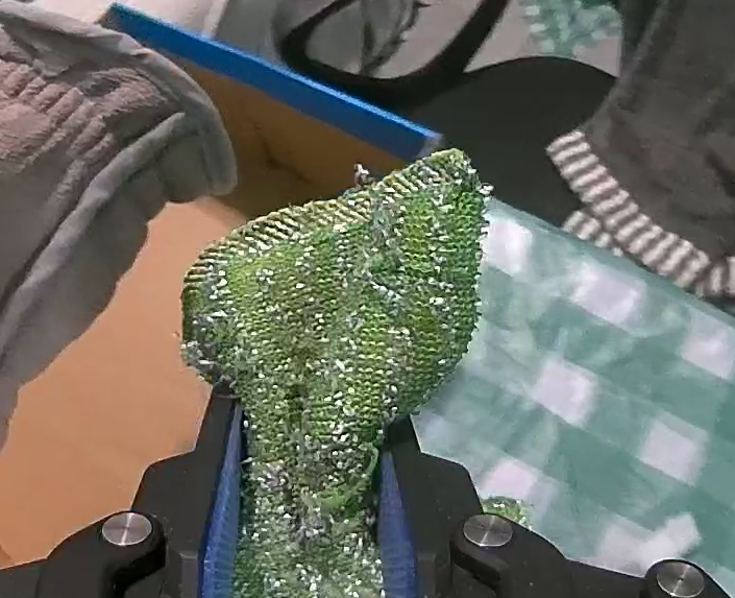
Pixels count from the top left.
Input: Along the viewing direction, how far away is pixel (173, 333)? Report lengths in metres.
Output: about 0.371 metres
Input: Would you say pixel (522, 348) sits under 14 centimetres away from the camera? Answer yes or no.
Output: no
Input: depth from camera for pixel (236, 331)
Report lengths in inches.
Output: about 4.6 inches
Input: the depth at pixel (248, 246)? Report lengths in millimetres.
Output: about 118 millimetres
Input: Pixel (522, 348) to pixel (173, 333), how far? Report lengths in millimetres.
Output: about 201 millimetres
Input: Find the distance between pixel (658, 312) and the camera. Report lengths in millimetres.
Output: about 339 millimetres
